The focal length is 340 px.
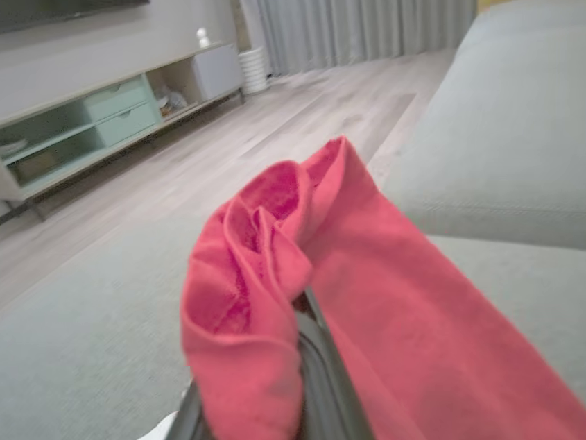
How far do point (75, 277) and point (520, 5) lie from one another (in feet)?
7.16

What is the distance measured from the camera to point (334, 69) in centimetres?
345.3

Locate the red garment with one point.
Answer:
(378,299)

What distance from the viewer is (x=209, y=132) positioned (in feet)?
8.07

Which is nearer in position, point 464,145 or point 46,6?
point 464,145

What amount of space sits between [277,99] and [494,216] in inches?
104.75

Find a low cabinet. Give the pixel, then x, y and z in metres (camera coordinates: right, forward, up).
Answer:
[100,125], at (-1.098, 1.912, 0.539)

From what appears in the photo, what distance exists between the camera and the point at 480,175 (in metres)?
0.47

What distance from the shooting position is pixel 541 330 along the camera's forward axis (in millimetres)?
220

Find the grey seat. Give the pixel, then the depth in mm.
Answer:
[552,141], 477 mm

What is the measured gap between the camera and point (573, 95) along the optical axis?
591 mm

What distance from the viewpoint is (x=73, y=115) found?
1892 millimetres

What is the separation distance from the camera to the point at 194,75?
252.7cm

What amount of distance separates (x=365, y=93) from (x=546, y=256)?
91.18 inches

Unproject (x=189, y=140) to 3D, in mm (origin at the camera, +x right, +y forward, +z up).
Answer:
(-730, 2407, 558)

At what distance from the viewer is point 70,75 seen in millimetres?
2054

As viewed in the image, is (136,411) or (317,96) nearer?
(136,411)

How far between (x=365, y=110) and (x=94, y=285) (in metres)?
1.94

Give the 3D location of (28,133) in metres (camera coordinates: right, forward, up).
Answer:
(-1.451, 1.785, 0.478)

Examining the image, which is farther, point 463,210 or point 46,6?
point 46,6
